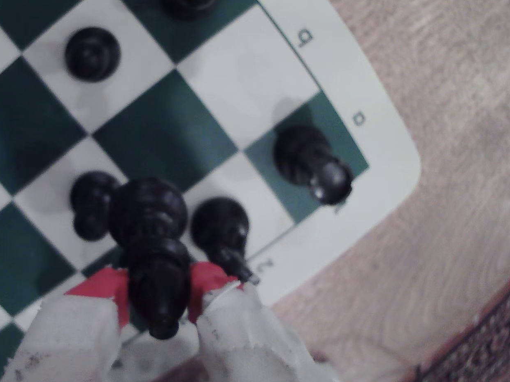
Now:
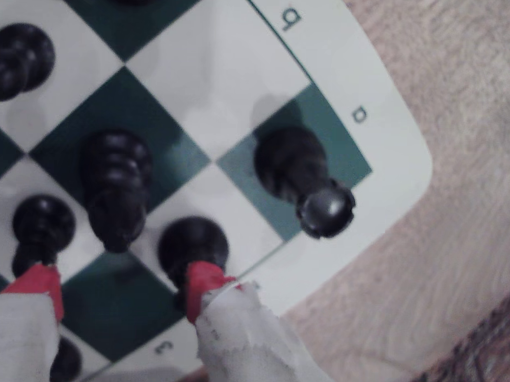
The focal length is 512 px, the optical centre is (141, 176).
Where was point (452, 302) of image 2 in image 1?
[442, 296]
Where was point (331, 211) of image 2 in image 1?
[335, 181]
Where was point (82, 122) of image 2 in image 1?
[138, 111]
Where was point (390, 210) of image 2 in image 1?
[385, 203]
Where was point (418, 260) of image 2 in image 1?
[410, 252]
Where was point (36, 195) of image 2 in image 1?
[93, 171]
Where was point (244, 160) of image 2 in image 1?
[265, 151]
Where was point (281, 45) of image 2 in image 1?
[297, 58]
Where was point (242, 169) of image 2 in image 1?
[264, 158]
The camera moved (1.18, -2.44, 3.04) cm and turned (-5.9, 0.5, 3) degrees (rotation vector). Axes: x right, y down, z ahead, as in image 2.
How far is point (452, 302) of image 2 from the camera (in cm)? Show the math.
Match in image 1: (442, 296)
Lens distortion: too large to triangulate
Depth by eye ≈ 17.2 cm
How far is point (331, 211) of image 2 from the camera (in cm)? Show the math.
Match in image 1: (335, 181)
Lens distortion: too large to triangulate
Depth by eye ≈ 11.0 cm
